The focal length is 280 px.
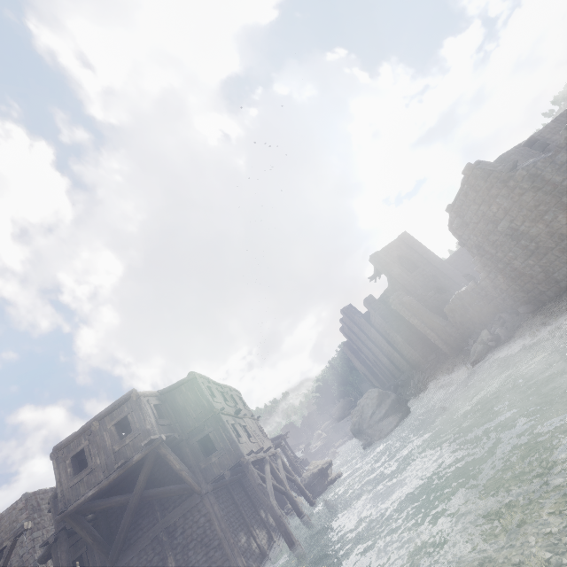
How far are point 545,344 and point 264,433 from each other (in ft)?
62.7

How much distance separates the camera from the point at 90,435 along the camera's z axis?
13.9m

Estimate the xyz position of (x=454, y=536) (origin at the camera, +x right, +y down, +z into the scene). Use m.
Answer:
(3.84, 5.70, 6.39)

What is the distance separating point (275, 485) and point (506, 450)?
41.7 ft

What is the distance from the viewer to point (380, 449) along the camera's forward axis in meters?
21.4

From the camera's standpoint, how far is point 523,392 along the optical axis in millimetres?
10297

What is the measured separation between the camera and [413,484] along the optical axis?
35.9 ft

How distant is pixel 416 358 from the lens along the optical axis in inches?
1196

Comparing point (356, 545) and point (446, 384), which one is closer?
point (356, 545)

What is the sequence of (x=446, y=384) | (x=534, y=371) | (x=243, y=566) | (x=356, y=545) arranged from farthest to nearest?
(x=446, y=384) → (x=243, y=566) → (x=534, y=371) → (x=356, y=545)

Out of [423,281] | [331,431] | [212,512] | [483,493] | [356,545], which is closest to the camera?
[483,493]

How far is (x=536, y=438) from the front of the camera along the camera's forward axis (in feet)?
24.2

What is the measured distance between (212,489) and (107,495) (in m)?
5.34

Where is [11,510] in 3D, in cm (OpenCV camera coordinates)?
(-2083, 1737, 2167)

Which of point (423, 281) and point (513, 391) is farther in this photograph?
point (423, 281)

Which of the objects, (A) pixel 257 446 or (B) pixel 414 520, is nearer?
(B) pixel 414 520

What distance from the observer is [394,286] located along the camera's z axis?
33.6 m

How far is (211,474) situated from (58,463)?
718cm

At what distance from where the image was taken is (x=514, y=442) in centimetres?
802

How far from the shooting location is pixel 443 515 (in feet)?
24.5

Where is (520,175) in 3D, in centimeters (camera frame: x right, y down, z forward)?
(1065, -484, 1273)

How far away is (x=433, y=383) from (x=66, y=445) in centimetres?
2621

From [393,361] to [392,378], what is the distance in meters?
5.31
